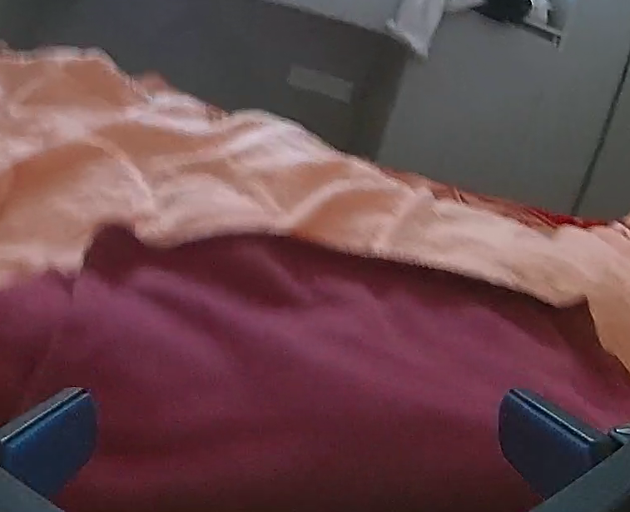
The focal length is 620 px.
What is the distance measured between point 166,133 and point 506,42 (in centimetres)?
148.7

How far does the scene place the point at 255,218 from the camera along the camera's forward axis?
54.5cm

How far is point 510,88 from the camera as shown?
1875 millimetres

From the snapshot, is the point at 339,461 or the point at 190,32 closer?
the point at 339,461

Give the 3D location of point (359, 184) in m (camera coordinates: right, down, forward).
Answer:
(0.051, -0.082, 0.718)

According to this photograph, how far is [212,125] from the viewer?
764mm

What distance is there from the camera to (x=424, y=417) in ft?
0.782

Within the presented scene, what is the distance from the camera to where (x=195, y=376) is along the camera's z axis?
258 mm

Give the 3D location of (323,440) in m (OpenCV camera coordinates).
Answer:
(0.003, 0.069, 0.228)

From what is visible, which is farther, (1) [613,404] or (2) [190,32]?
(2) [190,32]

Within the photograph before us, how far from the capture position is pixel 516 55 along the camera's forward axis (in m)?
1.834

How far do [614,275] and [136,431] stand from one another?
52.4 cm

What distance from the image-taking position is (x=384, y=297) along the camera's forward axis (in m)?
0.400

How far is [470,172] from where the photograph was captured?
1.981 metres

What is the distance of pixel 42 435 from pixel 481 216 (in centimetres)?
74.6

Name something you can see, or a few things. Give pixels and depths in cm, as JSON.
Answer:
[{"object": "dark red cloth", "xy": [290, 360], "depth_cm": 27.6}]

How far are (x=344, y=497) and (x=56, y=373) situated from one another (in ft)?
0.412

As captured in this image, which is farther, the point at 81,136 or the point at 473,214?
the point at 473,214
